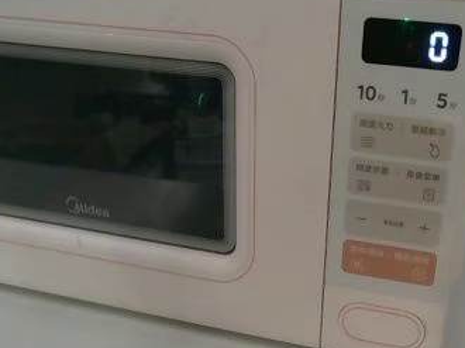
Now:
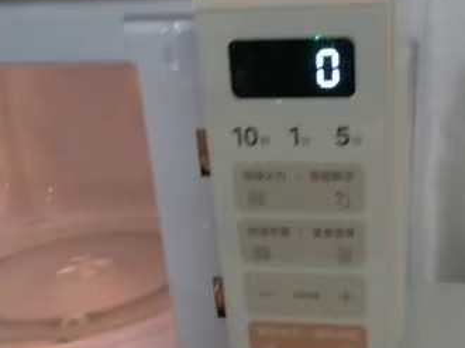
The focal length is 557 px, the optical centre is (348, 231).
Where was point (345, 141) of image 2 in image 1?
[444, 105]
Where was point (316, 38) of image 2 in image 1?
[432, 22]
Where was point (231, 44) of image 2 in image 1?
[367, 20]
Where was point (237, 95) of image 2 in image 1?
[364, 60]
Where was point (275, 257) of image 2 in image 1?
[374, 189]
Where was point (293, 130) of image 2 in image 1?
[404, 92]
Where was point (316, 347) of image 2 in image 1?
[394, 266]
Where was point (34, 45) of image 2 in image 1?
[217, 5]
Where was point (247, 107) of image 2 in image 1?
[370, 70]
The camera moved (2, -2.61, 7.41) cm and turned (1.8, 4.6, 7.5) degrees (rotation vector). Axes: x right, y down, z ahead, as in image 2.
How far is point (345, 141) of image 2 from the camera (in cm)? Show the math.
Match in image 1: (444, 105)
Lens distortion: small
With the camera's turn undone = (444, 105) rotated by (-1.8, -4.6, -7.5) degrees = (382, 116)
Disparity in x = 382 - 345 = 37 px
Pixels from centre = 382 - 348 = 34 px
Depth = (focal length * move right - pixels from centre * move ahead) / disparity = (557 * 2 - 34 * 7.41) / 37 = (1114 - 251.94) / 37 = 862.06 / 37 = 23.3 cm
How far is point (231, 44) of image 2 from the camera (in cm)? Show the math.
Match in image 1: (367, 20)
Lens distortion: small
With the camera's turn undone = (367, 20) rotated by (-1.8, -4.6, -7.5) degrees = (296, 41)
Disparity in x = 296 - 231 = 65 px
Pixels from centre = 296 - 348 = -52 px
Depth = (focal length * move right - pixels from centre * move ahead) / disparity = (557 * 2 - (-52) * 7.41) / 65 = (1114 - (-385.32)) / 65 = 1499.32 / 65 = 23.1 cm
